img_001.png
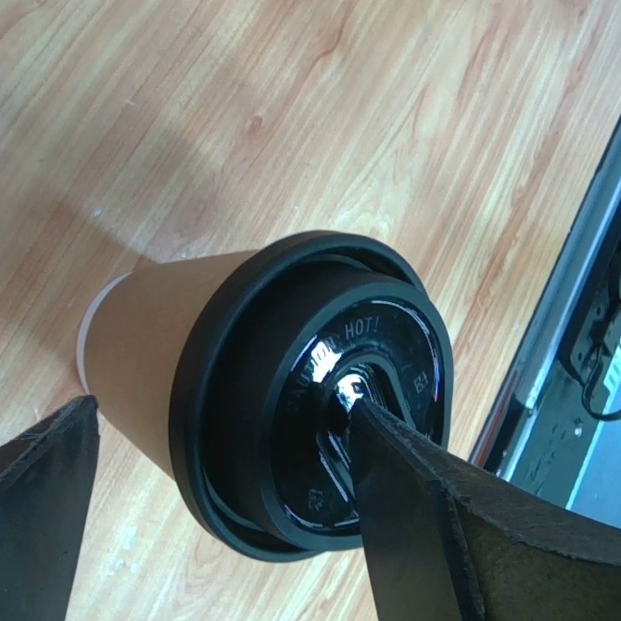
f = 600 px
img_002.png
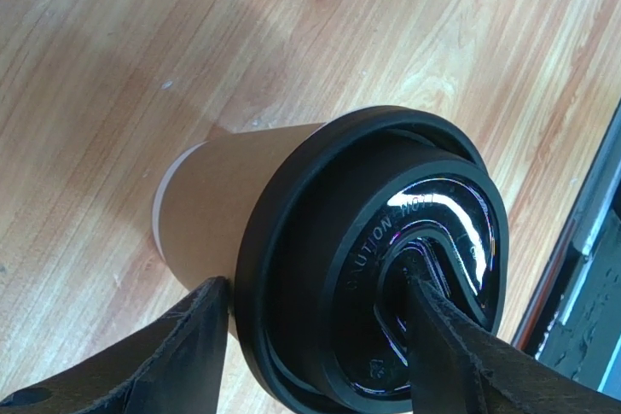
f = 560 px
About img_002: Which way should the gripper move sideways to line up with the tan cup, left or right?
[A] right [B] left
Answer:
[B] left
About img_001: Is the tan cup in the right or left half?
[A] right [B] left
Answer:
[B] left
